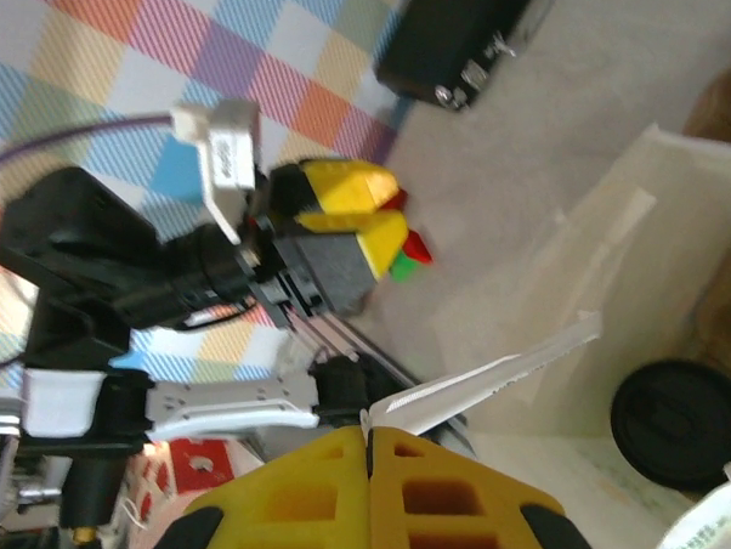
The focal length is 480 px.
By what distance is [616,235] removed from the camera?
29.2cm

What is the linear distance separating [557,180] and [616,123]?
87mm

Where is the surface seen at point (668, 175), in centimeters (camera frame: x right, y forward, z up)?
(17.5, 27.5, 5.7)

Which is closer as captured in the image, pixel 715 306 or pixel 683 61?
pixel 715 306

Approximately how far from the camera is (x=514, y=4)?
2.186 feet

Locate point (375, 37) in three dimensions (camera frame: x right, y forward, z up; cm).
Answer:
(1.8, 82.1, 41.0)

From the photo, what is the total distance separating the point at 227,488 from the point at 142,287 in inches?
10.12

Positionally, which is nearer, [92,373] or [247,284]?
[247,284]

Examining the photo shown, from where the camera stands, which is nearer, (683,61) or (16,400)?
(683,61)

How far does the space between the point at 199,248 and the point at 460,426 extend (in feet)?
1.413

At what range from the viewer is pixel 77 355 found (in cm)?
33.4

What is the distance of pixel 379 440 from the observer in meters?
0.083

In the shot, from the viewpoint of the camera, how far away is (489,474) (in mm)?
70

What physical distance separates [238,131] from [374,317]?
0.543 metres

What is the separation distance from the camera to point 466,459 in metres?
0.075

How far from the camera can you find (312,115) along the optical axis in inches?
31.79

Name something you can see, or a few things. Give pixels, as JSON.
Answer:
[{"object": "wrapped straw", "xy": [496, 373]}]

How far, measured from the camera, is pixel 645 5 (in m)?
0.553
